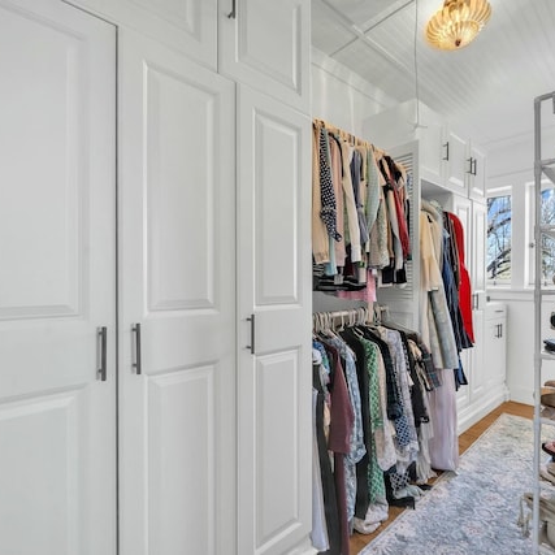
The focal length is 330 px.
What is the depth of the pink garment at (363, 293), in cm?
184.0
